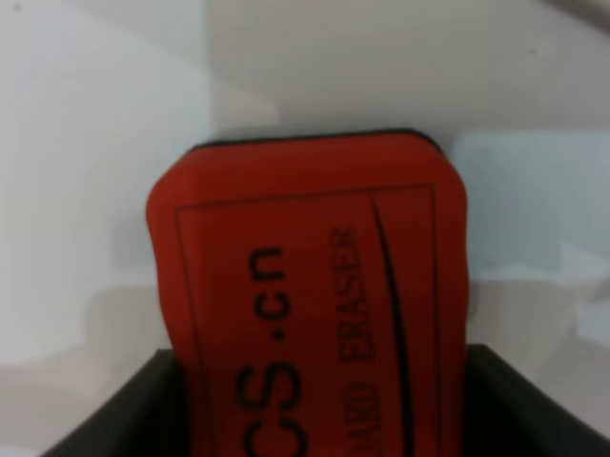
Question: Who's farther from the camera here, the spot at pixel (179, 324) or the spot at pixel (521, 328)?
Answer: the spot at pixel (521, 328)

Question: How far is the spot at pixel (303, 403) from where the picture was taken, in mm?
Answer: 108 mm

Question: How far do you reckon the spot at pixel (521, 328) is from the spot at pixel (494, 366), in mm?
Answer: 27 mm

